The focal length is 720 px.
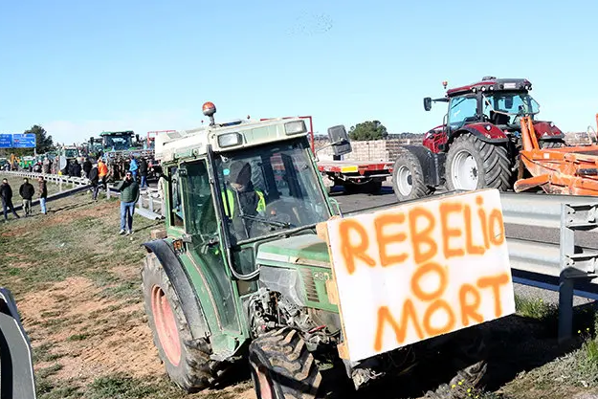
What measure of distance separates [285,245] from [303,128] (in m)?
1.11

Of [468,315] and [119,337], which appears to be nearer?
[468,315]

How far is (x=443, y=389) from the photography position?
5069 millimetres

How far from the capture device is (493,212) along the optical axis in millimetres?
4752

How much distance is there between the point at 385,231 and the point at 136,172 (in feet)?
49.8

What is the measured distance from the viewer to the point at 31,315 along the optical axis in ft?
37.8

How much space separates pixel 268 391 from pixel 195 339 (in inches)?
44.3

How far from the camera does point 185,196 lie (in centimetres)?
634

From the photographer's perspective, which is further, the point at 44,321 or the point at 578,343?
the point at 44,321

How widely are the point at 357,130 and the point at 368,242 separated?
63059 millimetres

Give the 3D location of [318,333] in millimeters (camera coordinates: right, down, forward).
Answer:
(135, 941, 5020)

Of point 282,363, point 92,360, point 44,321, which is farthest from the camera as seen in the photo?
point 44,321

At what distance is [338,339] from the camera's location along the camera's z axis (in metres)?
4.97

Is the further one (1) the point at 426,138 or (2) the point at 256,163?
(1) the point at 426,138

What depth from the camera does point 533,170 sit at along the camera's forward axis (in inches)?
494

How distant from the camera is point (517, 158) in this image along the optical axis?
44.1 ft

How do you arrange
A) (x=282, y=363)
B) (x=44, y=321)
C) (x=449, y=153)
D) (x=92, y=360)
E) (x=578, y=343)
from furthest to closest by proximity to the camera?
1. (x=449, y=153)
2. (x=44, y=321)
3. (x=92, y=360)
4. (x=578, y=343)
5. (x=282, y=363)

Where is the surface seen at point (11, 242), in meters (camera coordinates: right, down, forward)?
(-8.59, 1.30, 22.07)

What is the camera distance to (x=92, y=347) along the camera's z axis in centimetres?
887

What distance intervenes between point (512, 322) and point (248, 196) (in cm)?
264

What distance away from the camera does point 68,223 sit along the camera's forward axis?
2402 cm

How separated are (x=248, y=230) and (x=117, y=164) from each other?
1112 inches

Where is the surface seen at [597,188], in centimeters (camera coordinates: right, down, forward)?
(479, -17, 1133)
